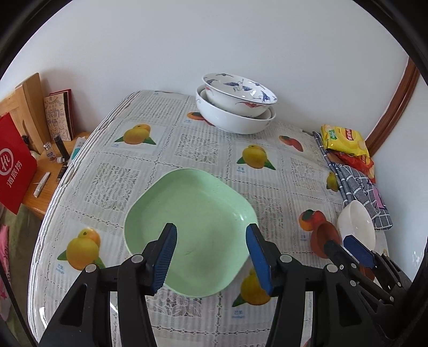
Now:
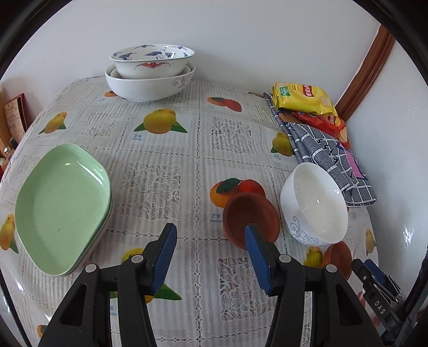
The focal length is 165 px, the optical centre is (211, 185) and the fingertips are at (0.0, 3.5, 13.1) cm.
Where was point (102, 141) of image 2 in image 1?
[209, 168]
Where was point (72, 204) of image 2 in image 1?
[204, 229]
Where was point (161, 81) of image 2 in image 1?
[258, 122]
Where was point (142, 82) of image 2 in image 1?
[239, 118]
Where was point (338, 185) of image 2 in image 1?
[370, 216]
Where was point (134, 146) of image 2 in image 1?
[241, 177]
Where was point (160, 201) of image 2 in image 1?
[271, 226]
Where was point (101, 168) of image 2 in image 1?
[244, 200]
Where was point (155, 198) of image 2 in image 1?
[268, 224]
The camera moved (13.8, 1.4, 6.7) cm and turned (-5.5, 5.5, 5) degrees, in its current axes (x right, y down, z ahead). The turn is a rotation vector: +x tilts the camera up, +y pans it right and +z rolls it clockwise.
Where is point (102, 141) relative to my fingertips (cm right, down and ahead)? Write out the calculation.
Same point in image 1: (209, 168)
Lens distortion: too large to triangulate
Depth ≈ 21.4 cm
Right of the camera ≈ -17.2 cm
Down from the camera ≈ -7.0 cm
From the fingertips = (right, down, depth) − fingertips = (-17.2, -7.0, 21.4) − (0.0, 3.5, 13.1) = (-17.2, -10.5, 8.3) cm
Is that point where the fingertips would close? no
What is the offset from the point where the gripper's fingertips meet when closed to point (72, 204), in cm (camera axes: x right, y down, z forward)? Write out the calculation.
Same point in image 1: (204, 229)
Lens distortion: too large to triangulate
Depth ≈ 14.5 cm
Right of the camera ≈ -16.7 cm
Down from the camera ≈ 2.2 cm
From the fingertips = (right, down, depth) − fingertips = (-16.7, 2.2, 14.5) − (0.0, 3.5, 13.1) = (-16.7, -1.3, 1.4) cm
Is that point where the fingertips would close? no
